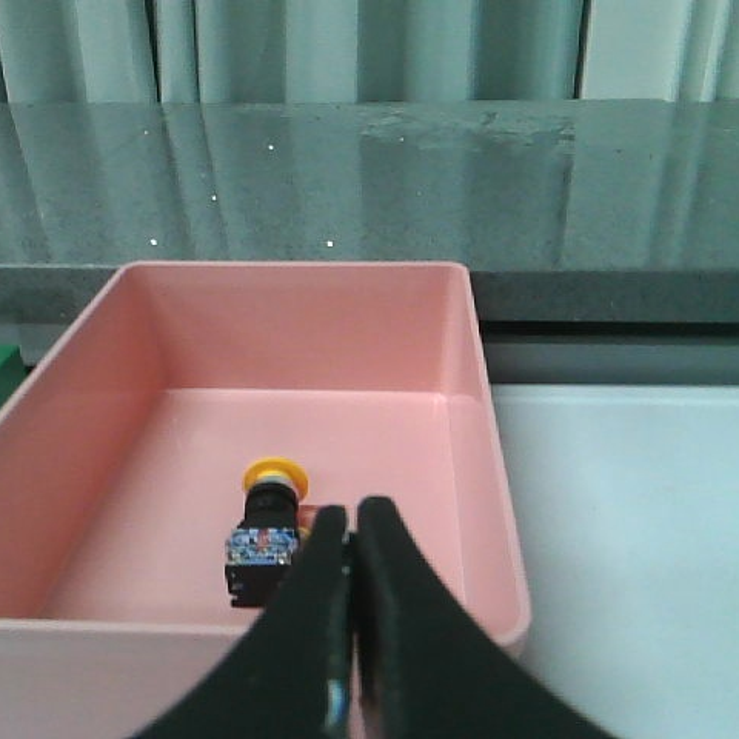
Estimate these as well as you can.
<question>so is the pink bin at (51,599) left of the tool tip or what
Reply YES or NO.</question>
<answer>YES.</answer>
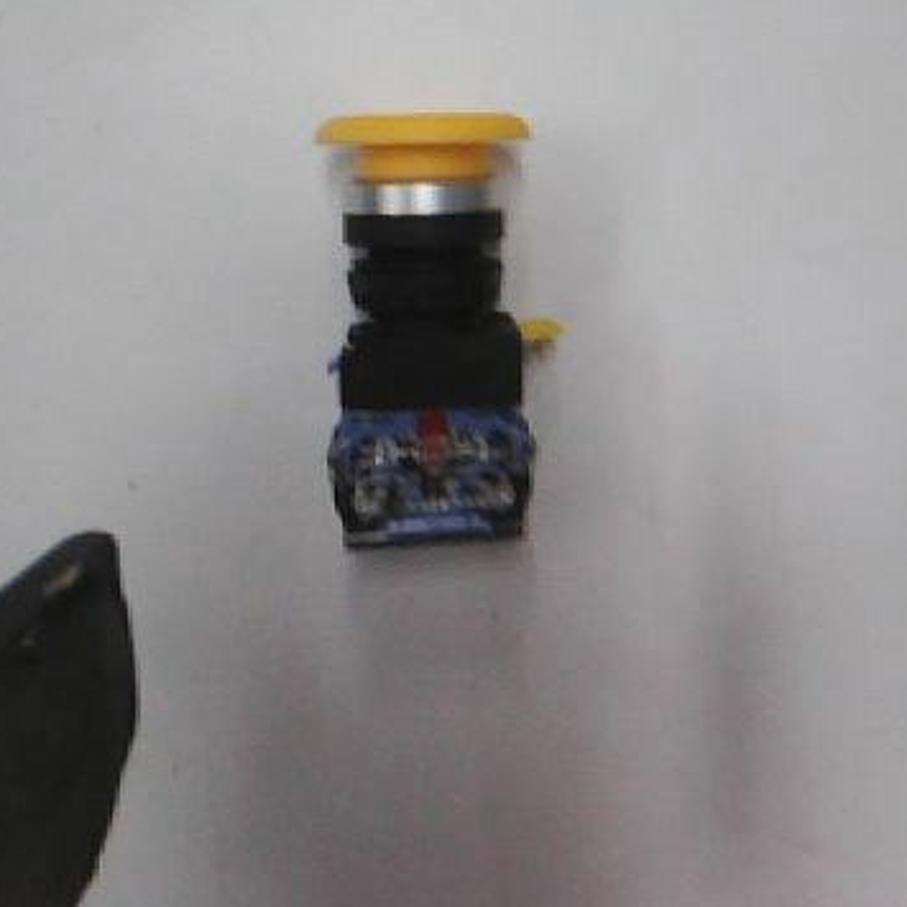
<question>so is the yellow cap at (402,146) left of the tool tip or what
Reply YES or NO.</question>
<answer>YES.</answer>
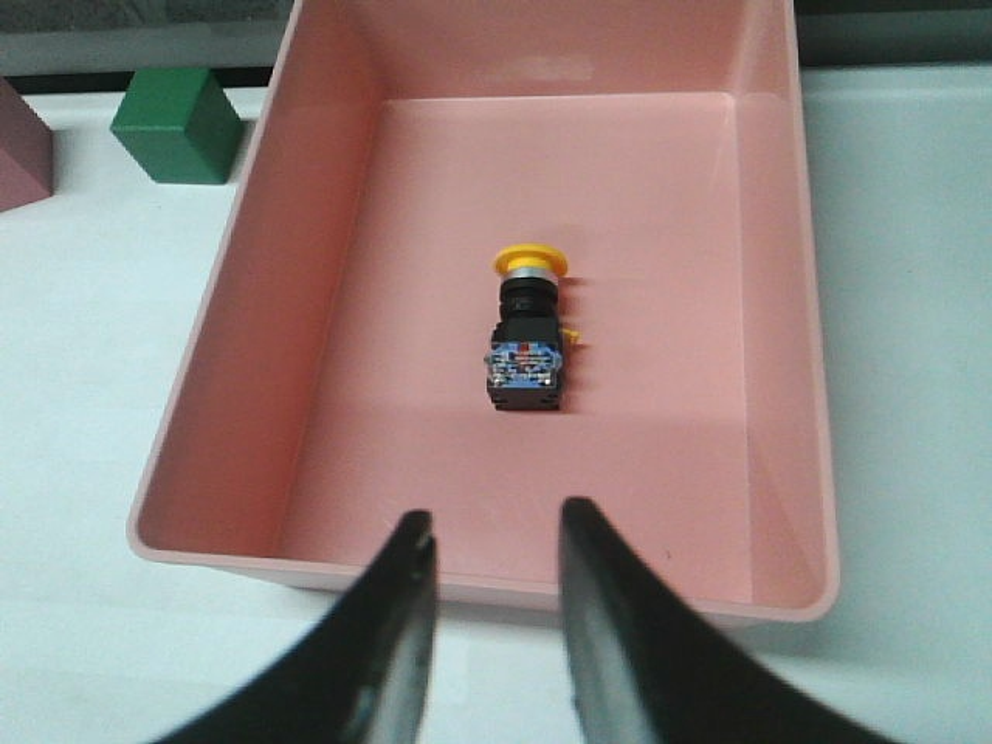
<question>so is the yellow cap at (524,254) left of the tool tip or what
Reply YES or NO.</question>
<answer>NO.</answer>
